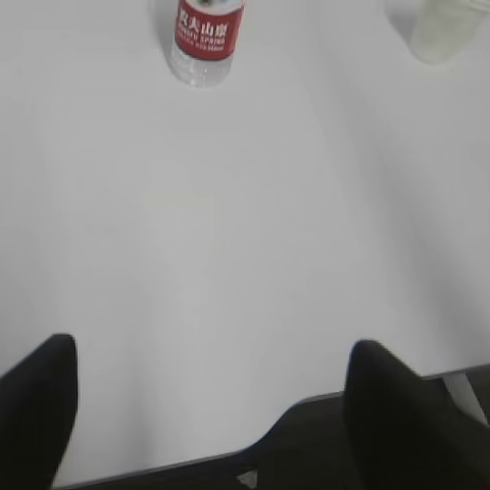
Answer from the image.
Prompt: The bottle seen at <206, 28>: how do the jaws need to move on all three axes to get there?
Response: 0.2 in to the left / 3.1 in up / 15.2 in forward

